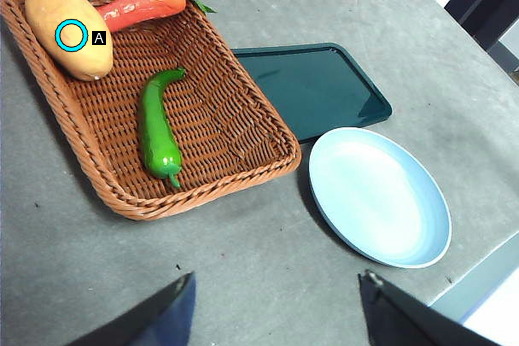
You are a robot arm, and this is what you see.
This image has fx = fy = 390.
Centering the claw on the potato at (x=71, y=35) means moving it 18 cm to the left and 9 cm up.
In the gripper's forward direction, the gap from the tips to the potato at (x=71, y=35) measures 25 cm.
